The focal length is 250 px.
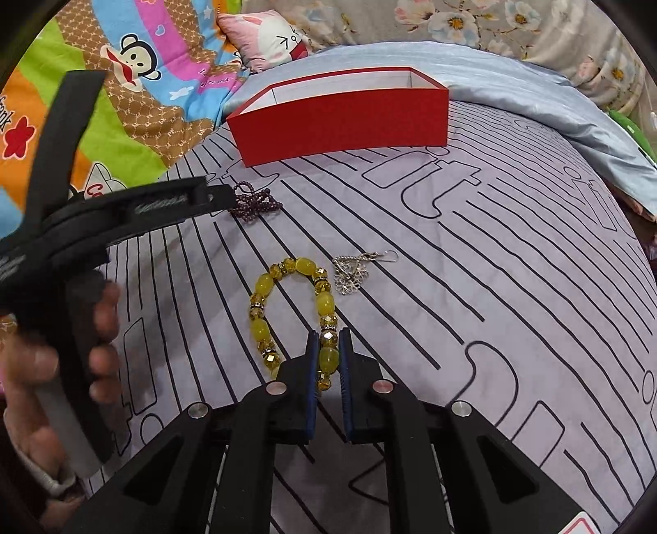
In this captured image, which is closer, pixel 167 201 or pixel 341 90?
pixel 167 201

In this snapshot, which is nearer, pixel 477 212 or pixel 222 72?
pixel 477 212

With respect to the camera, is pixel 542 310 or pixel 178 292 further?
pixel 178 292

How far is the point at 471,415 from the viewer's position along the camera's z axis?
0.202 feet

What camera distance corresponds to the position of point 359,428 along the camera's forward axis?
0.216ft

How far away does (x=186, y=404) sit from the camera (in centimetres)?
11.7

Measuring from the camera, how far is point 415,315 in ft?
0.421

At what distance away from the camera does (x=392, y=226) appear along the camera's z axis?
0.554 ft

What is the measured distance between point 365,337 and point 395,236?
7.2cm

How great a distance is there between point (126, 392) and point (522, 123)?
56.2 centimetres

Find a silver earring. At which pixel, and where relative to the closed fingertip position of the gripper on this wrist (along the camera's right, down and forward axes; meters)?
(349, 273), offset (0.011, -0.038, 0.022)

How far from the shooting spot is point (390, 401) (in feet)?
0.234

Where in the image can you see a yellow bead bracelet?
(263, 288)

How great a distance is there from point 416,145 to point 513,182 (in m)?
0.106

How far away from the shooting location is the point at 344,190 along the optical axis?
0.658 ft

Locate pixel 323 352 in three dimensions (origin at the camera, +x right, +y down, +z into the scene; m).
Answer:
(-0.003, 0.038, 0.122)

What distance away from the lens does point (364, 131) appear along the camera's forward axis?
22.2cm

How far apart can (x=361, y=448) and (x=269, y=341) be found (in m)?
0.074

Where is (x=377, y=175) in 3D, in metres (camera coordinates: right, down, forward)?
(0.042, -0.088, 0.206)
